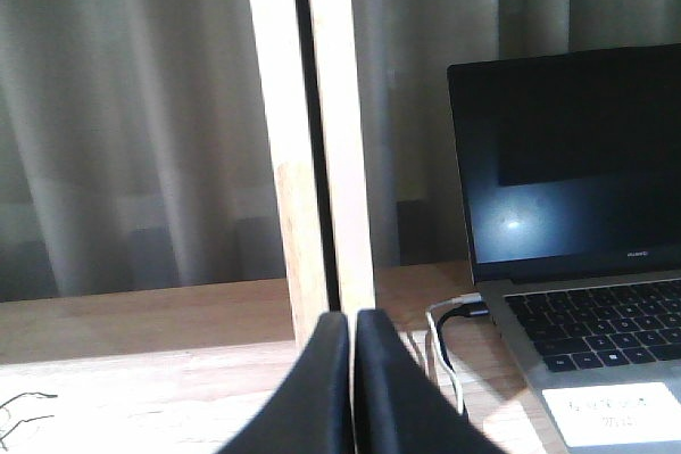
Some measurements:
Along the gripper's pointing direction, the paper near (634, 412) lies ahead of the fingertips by 0.18 metres.
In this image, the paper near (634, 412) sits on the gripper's right.
